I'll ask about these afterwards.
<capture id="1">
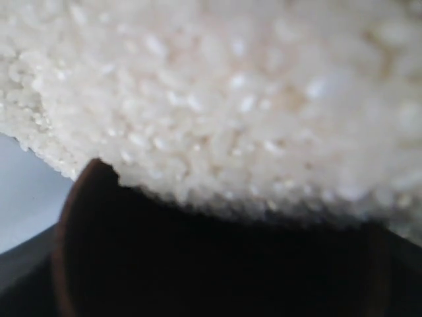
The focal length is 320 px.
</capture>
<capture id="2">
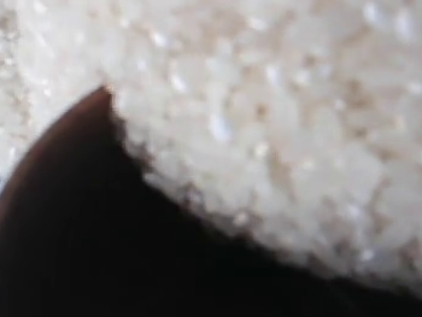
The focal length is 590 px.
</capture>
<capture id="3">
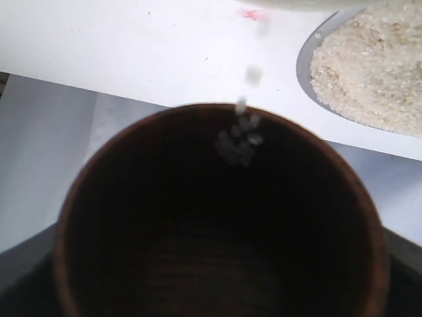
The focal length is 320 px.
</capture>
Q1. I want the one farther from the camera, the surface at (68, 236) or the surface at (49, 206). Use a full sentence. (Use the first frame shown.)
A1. Out of the surface at (68, 236) and the surface at (49, 206), the one further from the camera is the surface at (49, 206).

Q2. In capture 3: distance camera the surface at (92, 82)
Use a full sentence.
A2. In camera coordinates, the surface at (92, 82) has a depth of 48.5 cm.

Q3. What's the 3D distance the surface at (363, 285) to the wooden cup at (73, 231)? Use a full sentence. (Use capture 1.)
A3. Going straight from the surface at (363, 285) to the wooden cup at (73, 231) covers 6.5 cm.

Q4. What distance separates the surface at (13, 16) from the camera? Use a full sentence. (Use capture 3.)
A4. Measured from the camera, the surface at (13, 16) is 32.8 cm away.

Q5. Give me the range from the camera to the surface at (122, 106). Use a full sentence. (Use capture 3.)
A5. Seen from the camera, the surface at (122, 106) lies at a depth of 66.0 cm.

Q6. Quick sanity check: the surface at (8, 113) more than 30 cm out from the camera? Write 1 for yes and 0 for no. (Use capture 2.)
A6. 0

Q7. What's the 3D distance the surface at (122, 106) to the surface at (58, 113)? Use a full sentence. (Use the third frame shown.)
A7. Between the surface at (122, 106) and the surface at (58, 113), the distance is 12.1 cm.

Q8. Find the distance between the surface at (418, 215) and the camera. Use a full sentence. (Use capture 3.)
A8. The z-distance from the camera to the surface at (418, 215) is 70.5 cm.

